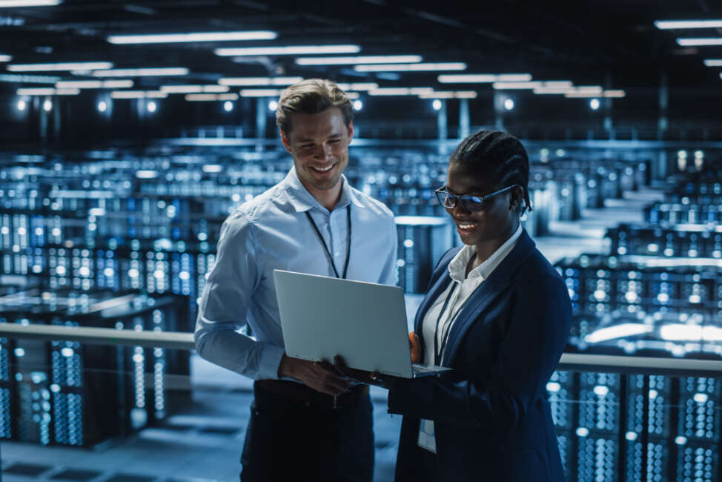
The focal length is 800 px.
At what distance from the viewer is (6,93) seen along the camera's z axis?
3269 cm

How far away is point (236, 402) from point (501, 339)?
162 centimetres

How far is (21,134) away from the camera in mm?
34312

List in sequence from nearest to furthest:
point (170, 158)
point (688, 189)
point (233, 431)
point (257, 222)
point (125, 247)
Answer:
point (257, 222), point (233, 431), point (125, 247), point (688, 189), point (170, 158)

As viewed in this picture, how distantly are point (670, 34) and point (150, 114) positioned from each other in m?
27.1

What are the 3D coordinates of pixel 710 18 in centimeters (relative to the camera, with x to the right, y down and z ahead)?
(513, -327, 1168)

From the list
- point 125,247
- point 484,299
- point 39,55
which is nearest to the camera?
point 484,299

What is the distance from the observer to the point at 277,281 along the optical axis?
163cm

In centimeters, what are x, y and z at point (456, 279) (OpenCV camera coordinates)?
(20, 8, 166)

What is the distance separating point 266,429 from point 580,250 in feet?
49.5

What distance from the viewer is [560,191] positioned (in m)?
19.4

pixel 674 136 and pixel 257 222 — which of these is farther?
pixel 674 136

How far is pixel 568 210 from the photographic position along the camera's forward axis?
19.9m

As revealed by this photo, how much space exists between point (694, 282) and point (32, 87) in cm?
2595

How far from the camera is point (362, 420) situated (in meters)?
2.01

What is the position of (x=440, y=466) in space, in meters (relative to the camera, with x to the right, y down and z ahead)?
(0.16, 0.46, 1.61)

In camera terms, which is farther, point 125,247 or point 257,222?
point 125,247

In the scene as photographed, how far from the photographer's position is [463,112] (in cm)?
3706

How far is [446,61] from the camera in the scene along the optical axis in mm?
23156

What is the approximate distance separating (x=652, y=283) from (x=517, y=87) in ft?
73.3

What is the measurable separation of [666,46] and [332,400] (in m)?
24.1

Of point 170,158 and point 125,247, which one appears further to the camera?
point 170,158

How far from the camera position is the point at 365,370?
1554 millimetres
